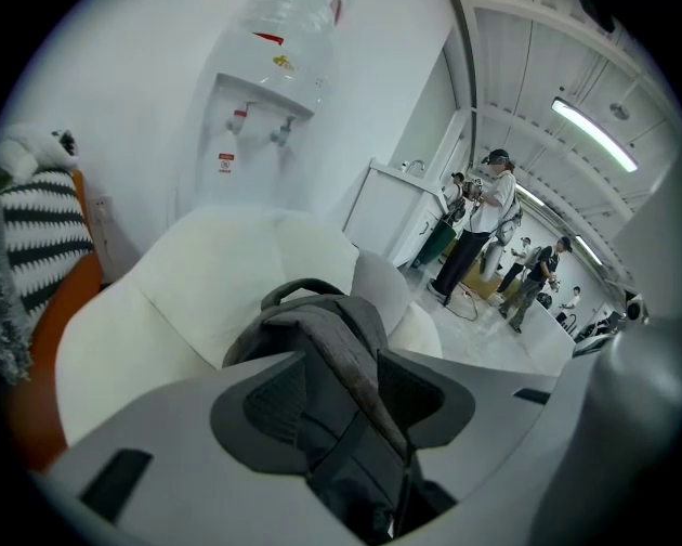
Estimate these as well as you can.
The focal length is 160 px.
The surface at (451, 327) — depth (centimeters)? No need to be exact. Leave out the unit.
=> 117
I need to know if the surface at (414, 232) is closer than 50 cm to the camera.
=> No.
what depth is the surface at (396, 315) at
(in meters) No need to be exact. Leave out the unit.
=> 0.50
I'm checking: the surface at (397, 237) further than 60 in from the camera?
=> No.
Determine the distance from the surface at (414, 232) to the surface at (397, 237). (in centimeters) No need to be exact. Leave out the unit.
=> 12
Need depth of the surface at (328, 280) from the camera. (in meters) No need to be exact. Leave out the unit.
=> 0.37
